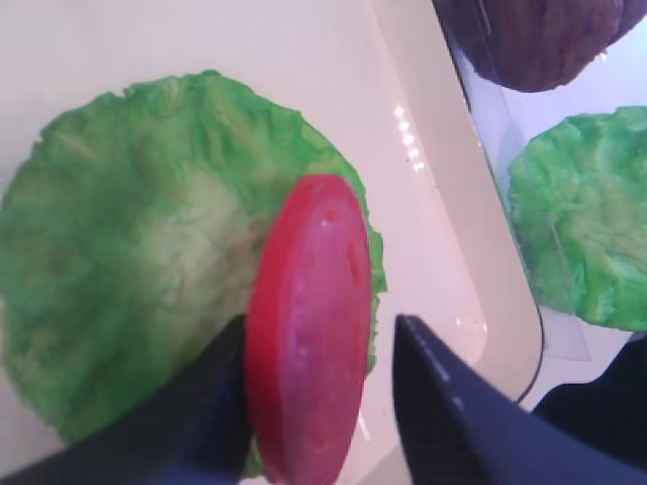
Identify the one closer to the camera: the tomato slice @ (x=308, y=395) or the lettuce @ (x=130, y=274).
[a] the tomato slice [b] the lettuce
[a]
Which is nearer to the camera, would you say: the spot at (x=109, y=466) or the spot at (x=70, y=28)?
[a] the spot at (x=109, y=466) [b] the spot at (x=70, y=28)
[a]
Please report the distance between the lens and the spot at (x=528, y=156).
[a] 0.042m [b] 0.077m [c] 0.142m [d] 0.263m
[d]
